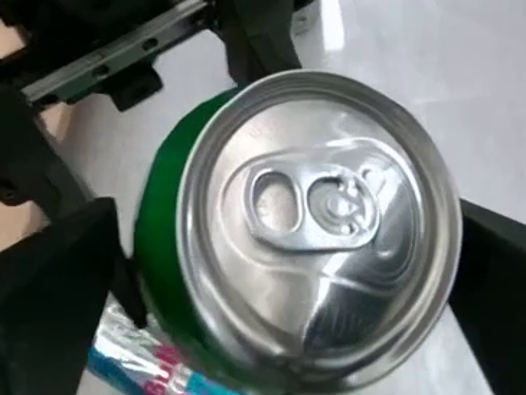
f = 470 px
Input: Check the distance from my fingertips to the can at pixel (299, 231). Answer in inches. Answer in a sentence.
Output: The gap from the gripper tips to the can at pixel (299, 231) is around 0.9in.
